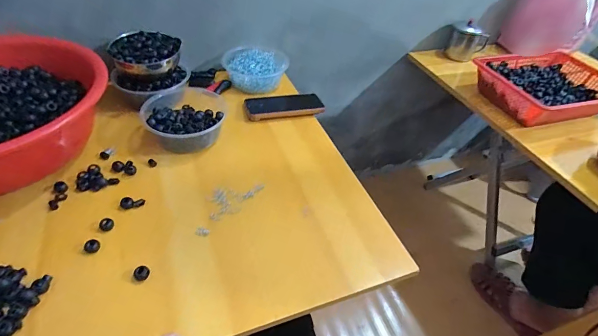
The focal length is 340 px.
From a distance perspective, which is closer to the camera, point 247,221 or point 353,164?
point 247,221

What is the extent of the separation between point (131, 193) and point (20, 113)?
8.98 inches

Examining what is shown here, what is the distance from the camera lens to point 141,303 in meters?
0.394

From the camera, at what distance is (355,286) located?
1.445ft

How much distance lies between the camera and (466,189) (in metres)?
1.267

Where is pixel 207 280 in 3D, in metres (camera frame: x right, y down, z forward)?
(-0.117, 0.143, 0.430)

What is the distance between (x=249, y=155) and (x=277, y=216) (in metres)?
0.154

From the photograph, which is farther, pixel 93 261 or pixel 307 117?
pixel 307 117

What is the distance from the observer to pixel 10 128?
0.525 m

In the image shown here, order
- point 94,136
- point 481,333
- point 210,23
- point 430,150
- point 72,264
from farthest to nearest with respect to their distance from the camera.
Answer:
point 430,150, point 481,333, point 210,23, point 94,136, point 72,264

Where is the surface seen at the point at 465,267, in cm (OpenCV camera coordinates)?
(52.4, 31.5, 106.2)

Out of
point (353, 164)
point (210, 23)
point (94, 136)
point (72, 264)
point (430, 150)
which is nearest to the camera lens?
point (72, 264)

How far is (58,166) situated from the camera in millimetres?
531

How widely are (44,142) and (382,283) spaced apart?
49.8cm

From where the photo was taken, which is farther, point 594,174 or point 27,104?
point 594,174

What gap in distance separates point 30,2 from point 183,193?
1.514 feet

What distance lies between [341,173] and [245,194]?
16.9 cm

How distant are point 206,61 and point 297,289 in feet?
2.026

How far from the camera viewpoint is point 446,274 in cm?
106.8

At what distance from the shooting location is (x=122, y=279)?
0.407m

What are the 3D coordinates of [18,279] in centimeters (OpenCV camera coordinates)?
(-32.8, 13.0, 39.4)

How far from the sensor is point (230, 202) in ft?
1.688

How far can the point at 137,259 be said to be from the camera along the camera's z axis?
0.430m
